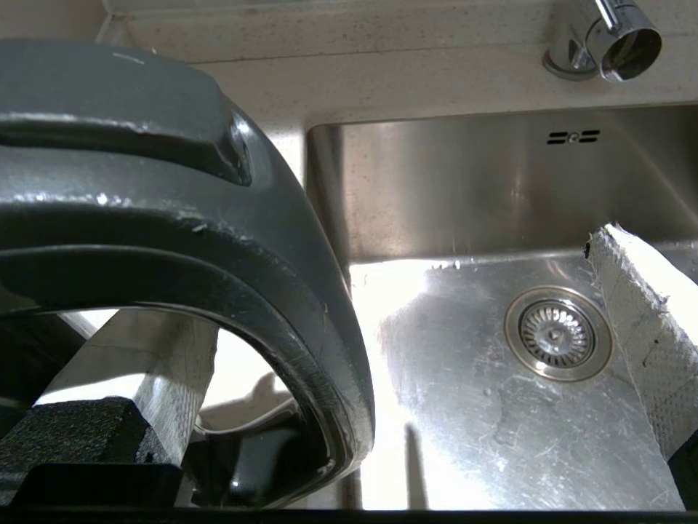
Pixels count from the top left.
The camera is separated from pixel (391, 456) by 0.450 m.
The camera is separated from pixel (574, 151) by 0.436 m.
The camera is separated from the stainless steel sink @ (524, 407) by 0.468 m.
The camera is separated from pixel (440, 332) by 0.515 m.
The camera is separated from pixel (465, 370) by 0.491 m.
